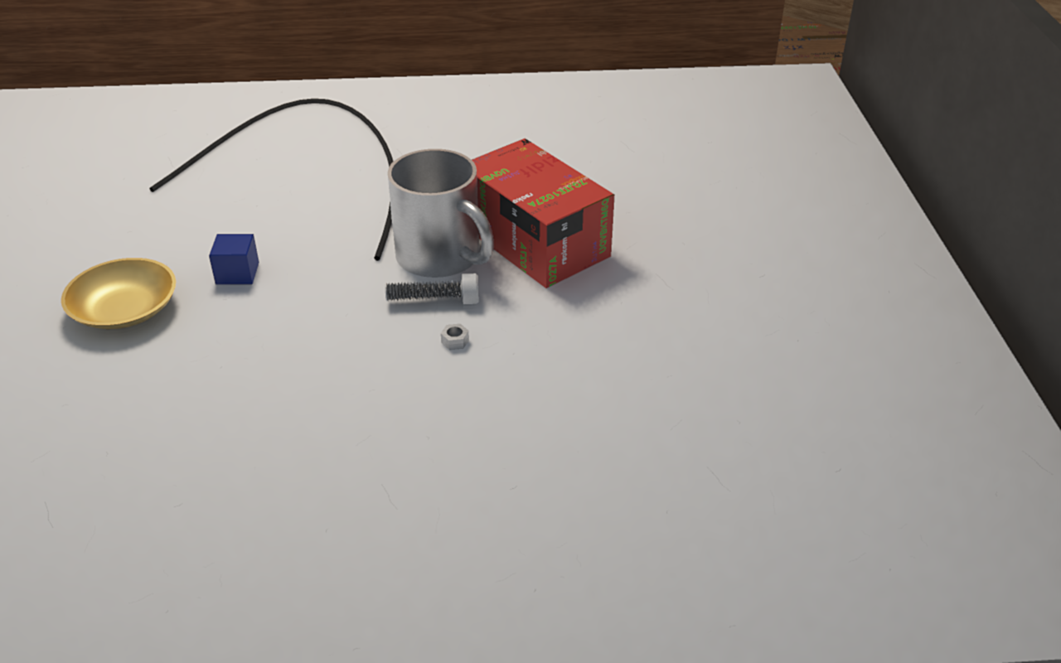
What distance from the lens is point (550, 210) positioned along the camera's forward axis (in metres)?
0.891

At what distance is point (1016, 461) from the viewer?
0.765 m

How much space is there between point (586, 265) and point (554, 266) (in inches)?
1.56

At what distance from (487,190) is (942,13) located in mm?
446

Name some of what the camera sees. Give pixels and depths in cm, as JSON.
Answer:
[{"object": "bowl", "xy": [118, 292], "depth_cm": 90.6}]

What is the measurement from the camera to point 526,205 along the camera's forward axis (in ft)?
2.939

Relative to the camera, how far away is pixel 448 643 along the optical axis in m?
0.650

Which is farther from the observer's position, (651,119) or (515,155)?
(651,119)

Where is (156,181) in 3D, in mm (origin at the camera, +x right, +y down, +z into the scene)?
(-358, -143, 1046)

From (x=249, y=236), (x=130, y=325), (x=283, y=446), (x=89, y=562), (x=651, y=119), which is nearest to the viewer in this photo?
(x=89, y=562)

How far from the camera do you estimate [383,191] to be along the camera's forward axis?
103.3 cm

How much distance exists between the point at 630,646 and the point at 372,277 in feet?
1.354

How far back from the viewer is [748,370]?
838 millimetres

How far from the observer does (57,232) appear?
3.217 ft

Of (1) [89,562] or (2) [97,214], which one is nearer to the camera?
(1) [89,562]

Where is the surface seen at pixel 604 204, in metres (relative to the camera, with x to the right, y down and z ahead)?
(0.062, -0.106, 0.909)

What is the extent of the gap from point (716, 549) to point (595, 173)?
46.3 centimetres

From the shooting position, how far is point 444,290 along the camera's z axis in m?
0.891
